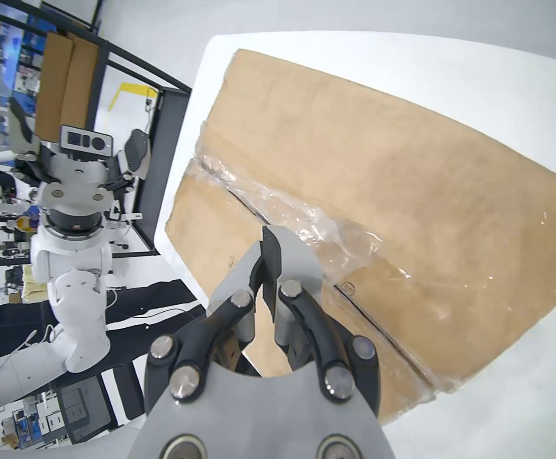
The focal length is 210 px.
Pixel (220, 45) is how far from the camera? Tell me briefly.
47.8 centimeters from the camera.

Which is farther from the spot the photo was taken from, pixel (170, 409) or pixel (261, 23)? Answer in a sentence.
My answer is pixel (261, 23).

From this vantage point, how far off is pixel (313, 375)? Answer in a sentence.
It's about 6.4 centimeters away.

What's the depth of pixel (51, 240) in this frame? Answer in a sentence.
I'd estimate 27.3 centimeters.

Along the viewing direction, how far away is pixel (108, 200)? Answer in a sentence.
That's 26.7 centimeters.

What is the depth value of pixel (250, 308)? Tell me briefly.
Roughly 8.6 centimeters from the viewpoint.

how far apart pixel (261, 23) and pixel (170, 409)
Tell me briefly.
Around 168.0 centimeters.

